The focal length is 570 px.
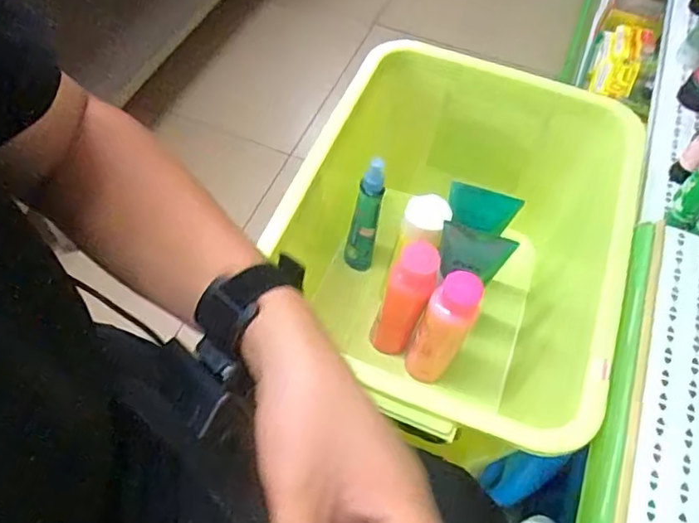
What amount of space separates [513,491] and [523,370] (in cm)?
18.0

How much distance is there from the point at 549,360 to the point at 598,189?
267 mm

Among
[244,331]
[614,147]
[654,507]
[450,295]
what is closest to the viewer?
[244,331]

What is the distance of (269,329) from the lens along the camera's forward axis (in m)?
0.296

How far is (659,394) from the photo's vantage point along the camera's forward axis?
54.4 cm

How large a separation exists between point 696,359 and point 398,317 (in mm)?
325

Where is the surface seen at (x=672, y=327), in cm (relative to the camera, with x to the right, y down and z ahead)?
(31.8, 6.6, 58.2)

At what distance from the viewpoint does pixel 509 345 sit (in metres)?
0.856

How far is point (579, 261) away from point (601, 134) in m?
0.203

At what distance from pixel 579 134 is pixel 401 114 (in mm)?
262

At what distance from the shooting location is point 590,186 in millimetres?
880

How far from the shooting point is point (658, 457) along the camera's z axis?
0.510 metres

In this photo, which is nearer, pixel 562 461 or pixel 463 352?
pixel 562 461

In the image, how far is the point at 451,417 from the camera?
0.523 m

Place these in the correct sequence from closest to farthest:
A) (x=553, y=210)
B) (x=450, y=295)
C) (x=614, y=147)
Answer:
(x=450, y=295) → (x=614, y=147) → (x=553, y=210)

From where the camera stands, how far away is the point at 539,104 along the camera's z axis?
824 millimetres

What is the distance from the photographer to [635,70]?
130.7 cm

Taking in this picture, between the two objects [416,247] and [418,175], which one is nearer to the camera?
[416,247]

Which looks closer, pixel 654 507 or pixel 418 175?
pixel 654 507

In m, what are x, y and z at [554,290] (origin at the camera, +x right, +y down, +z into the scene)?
(0.315, 0.045, 0.897)

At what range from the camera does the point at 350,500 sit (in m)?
0.266

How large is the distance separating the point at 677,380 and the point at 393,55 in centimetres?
54.7

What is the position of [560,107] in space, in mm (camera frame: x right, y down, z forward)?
(292, -214, 815)
